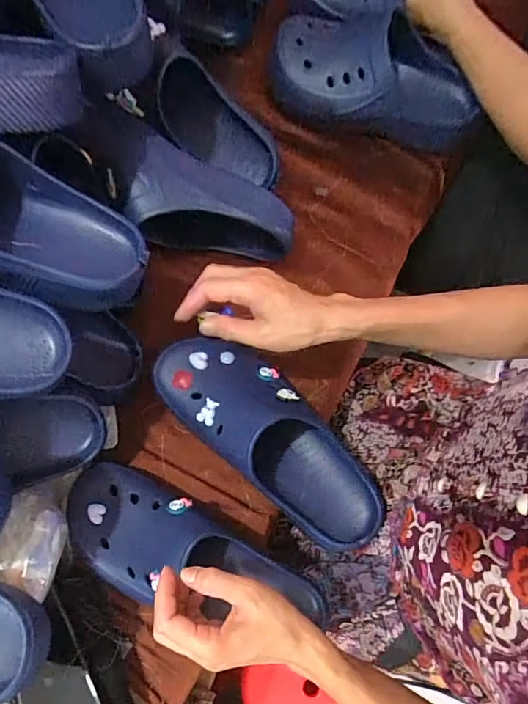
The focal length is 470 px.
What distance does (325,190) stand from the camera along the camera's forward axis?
0.679m

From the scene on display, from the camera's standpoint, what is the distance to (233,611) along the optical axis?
0.329 metres

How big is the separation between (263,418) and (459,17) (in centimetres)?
54.1

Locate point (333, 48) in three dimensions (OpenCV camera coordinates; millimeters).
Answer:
(82, -351, 685)

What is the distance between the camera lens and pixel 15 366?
39.2 centimetres

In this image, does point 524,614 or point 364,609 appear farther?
point 364,609

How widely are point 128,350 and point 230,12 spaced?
481 mm

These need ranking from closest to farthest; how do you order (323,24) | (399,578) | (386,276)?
(399,578) < (386,276) < (323,24)

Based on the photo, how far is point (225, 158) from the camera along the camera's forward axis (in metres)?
0.594

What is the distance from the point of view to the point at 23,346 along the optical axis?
396 mm

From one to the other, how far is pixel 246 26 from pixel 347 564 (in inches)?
28.11

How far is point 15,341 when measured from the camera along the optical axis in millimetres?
396

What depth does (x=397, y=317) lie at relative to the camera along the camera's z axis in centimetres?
45.6

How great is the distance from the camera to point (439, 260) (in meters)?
0.746

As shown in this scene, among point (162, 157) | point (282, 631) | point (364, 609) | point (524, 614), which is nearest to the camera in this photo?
point (524, 614)

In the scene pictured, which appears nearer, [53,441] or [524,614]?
[524,614]

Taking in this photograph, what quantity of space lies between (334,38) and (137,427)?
0.535 m

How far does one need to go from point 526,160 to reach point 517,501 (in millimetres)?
511

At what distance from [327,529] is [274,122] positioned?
52.3 cm

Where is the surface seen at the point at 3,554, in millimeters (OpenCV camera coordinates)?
(-225, 175, 372)

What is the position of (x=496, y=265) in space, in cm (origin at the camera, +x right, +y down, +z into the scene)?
(33.3, -10.8, 74.2)

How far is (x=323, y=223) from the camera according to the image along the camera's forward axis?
0.658 meters

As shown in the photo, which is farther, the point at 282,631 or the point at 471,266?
the point at 471,266
